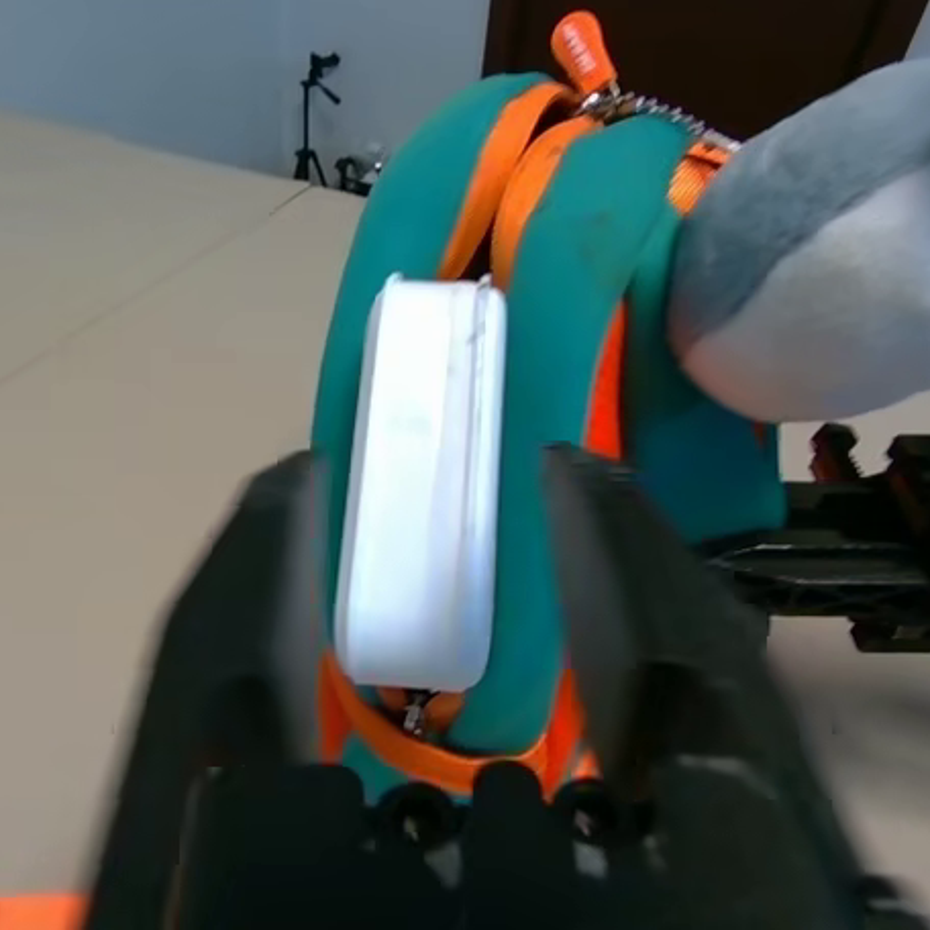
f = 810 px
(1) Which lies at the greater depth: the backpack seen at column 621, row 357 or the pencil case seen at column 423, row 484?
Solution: the backpack
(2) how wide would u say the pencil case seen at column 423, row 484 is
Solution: 0.027 meters
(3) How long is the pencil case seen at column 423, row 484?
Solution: 0.087 meters
